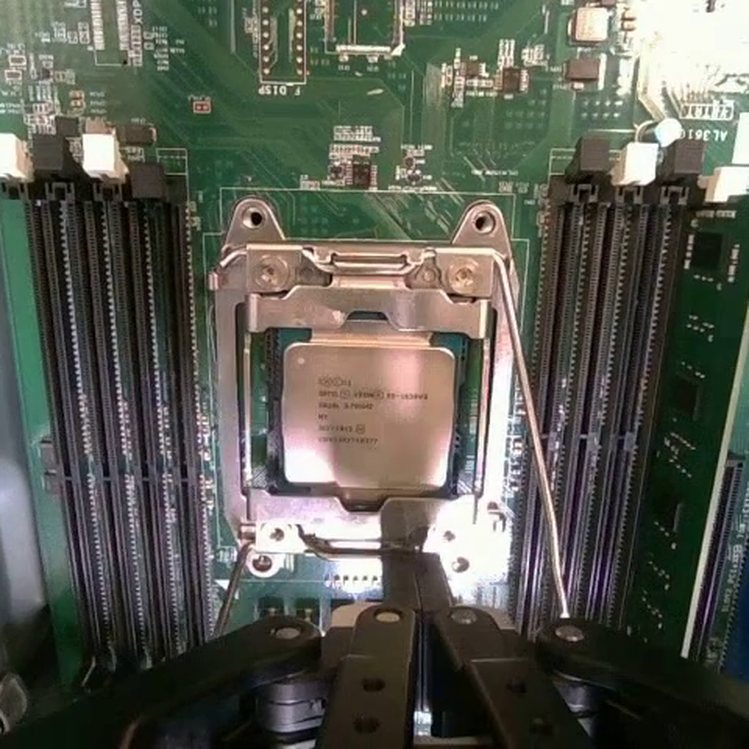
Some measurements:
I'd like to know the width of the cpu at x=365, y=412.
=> Something like 1.8 in.
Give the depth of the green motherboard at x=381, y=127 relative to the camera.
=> The depth is 5.7 in.
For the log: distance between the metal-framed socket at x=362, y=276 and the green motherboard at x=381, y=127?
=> They're about 1.4 in apart.
